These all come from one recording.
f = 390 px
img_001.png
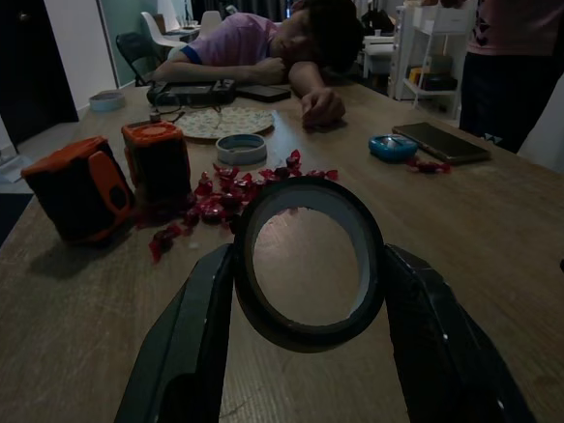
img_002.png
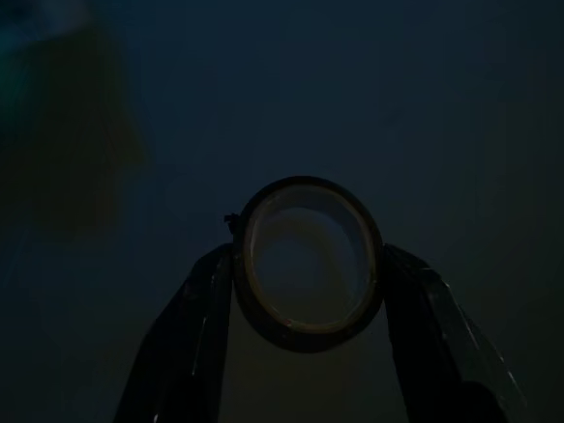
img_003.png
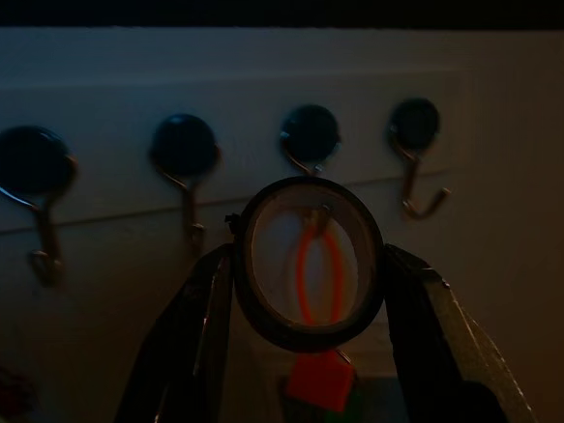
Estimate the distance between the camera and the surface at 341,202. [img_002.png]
11.2cm
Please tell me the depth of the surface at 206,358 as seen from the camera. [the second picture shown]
7.4cm
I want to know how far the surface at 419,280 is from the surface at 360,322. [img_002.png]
2.2cm
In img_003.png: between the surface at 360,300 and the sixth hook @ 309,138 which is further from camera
The sixth hook @ 309,138
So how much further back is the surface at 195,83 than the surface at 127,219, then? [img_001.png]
46.4cm
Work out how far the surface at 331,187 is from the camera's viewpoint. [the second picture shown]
11.2cm
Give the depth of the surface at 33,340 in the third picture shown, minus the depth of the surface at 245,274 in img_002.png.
3.0cm
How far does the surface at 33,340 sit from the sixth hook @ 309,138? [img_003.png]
12.2cm
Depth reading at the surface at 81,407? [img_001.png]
23.8cm
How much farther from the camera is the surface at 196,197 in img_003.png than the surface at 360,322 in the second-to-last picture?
4.2cm
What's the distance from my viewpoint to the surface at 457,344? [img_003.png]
6.9cm
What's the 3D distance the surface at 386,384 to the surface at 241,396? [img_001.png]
9.3cm
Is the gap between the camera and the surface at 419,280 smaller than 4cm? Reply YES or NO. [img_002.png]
NO
